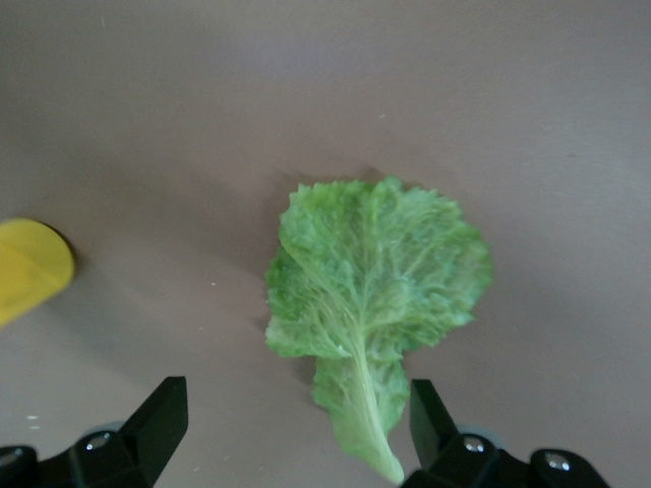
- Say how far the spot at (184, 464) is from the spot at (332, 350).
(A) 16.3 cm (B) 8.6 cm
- A
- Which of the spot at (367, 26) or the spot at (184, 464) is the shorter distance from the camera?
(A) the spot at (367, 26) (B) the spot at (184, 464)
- A
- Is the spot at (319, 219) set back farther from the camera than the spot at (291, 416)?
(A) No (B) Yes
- A
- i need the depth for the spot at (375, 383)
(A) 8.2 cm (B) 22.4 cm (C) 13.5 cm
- B
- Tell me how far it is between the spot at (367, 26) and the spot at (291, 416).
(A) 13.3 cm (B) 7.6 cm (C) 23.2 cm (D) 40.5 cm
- C
